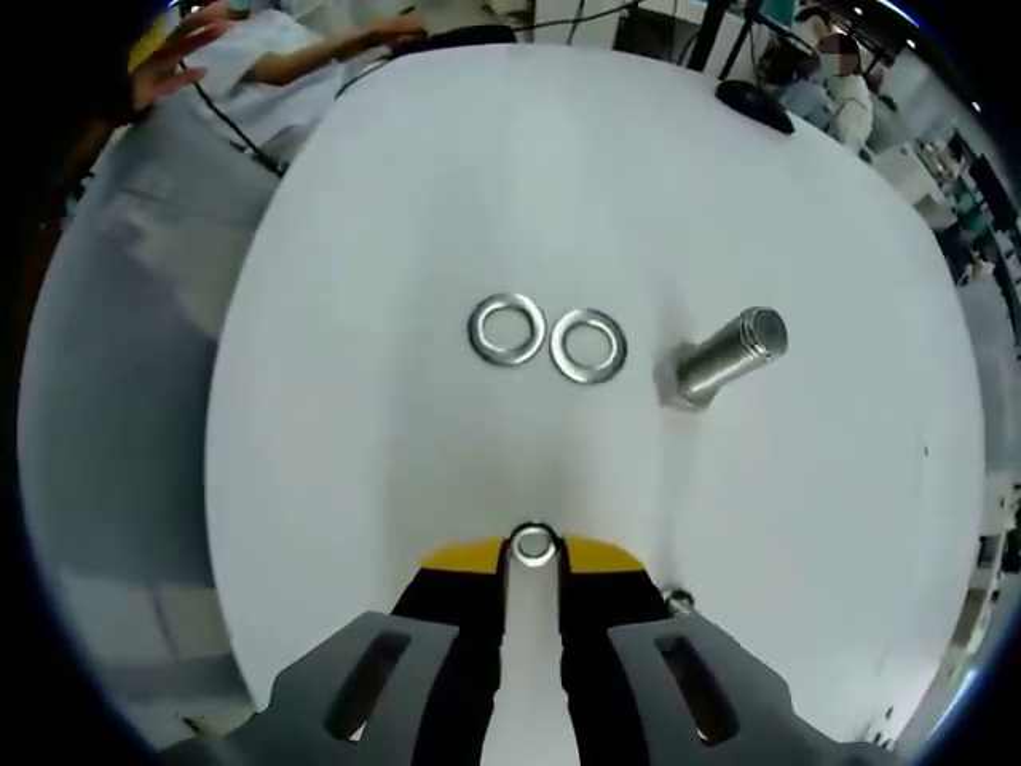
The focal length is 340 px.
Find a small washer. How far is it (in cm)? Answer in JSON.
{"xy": [591, 318], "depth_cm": 15.3}
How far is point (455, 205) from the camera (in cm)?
17.0
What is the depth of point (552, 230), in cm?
16.5
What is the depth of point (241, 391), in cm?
14.7
